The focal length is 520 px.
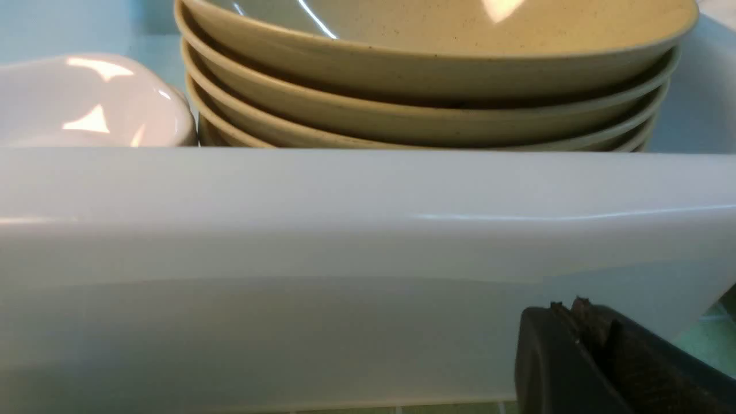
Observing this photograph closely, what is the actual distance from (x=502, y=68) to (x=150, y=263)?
0.393 ft

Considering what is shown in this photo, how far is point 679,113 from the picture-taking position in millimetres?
238

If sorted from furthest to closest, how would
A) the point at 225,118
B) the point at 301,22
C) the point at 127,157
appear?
1. the point at 301,22
2. the point at 225,118
3. the point at 127,157

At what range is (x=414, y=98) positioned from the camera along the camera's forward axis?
0.176 m

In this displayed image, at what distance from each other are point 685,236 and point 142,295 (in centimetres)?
15.8

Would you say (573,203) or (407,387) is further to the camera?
(407,387)

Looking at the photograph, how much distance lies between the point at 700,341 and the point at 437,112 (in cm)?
20.0

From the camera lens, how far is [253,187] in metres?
0.134

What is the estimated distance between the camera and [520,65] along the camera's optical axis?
168mm

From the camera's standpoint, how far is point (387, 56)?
6.43 inches

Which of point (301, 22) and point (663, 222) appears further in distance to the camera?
point (301, 22)

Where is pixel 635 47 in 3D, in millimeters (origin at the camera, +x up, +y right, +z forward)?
(56, 89, 176)

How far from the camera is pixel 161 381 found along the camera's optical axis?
18.6 centimetres

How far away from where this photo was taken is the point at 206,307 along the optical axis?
0.501ft

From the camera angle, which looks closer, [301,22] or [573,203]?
[573,203]

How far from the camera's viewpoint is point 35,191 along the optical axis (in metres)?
0.125

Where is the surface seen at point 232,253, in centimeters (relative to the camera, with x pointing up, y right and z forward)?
(-1.1, -3.6, 13.6)

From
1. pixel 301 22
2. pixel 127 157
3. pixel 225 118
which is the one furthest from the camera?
pixel 301 22

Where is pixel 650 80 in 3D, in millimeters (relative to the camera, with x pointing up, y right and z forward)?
(50, 105, 196)

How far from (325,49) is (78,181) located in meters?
0.082

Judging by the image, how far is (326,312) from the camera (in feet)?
0.531

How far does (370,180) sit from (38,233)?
0.081 m

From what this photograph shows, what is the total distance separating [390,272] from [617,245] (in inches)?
2.63
